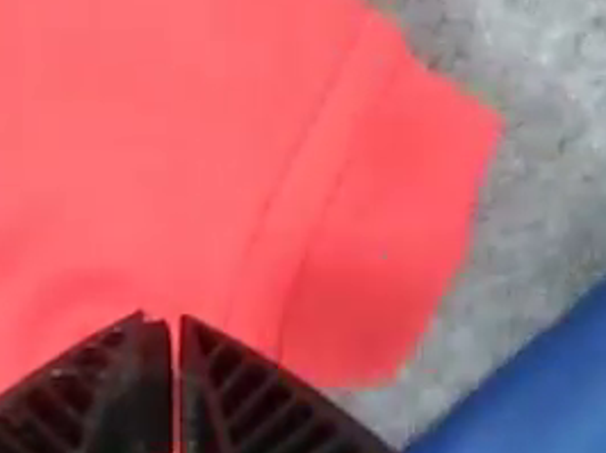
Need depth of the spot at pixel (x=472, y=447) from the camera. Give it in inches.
About 7.1 inches
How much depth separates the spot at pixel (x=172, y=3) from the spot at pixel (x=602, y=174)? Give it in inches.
About 1.2 inches
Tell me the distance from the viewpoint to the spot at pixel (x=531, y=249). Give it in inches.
About 7.3 inches
